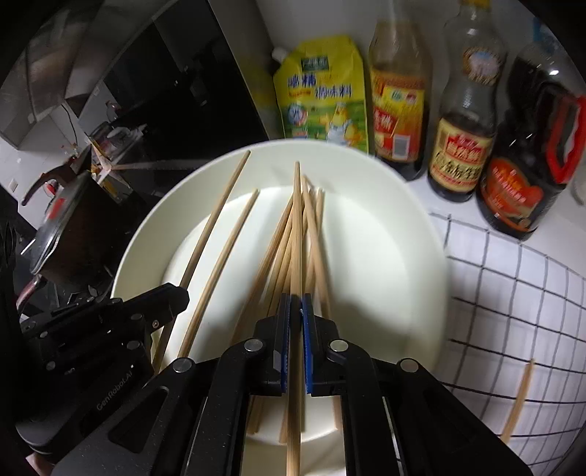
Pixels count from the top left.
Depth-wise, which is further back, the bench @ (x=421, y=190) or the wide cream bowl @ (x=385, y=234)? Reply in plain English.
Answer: Checking the bench @ (x=421, y=190) against the wide cream bowl @ (x=385, y=234), the farther from the camera turns out to be the bench.
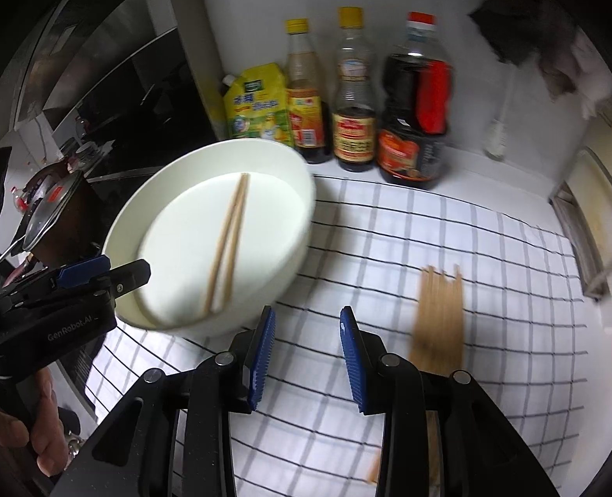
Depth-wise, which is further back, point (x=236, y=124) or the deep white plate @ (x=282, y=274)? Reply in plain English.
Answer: Checking point (x=236, y=124) against the deep white plate @ (x=282, y=274), the farther from the camera turns out to be point (x=236, y=124).
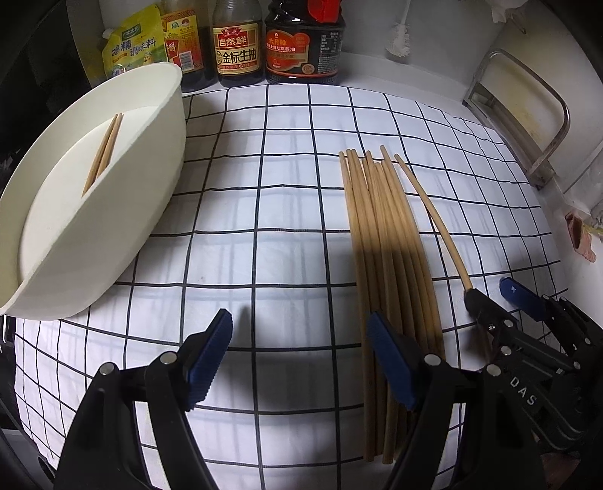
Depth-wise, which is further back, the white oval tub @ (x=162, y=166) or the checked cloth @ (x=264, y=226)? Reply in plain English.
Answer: Checking the white oval tub @ (x=162, y=166) against the checked cloth @ (x=264, y=226), the farther from the camera turns out to be the checked cloth.
